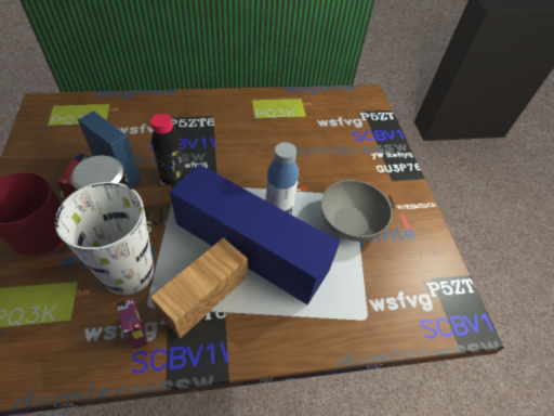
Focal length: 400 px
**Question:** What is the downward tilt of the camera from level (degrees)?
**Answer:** 53

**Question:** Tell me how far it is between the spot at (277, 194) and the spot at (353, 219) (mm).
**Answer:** 147

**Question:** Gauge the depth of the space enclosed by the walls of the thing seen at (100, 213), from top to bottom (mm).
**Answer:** 137

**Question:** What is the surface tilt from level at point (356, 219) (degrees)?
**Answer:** 0

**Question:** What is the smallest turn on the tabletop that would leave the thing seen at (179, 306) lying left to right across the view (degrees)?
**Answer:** 48

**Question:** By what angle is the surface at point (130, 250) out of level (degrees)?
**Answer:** 85

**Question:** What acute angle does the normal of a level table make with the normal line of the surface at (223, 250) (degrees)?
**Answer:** 0

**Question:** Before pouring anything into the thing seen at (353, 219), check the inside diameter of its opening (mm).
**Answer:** 109

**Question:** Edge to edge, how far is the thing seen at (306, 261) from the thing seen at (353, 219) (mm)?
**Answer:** 45

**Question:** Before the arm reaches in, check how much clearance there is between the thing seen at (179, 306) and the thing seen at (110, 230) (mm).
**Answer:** 40

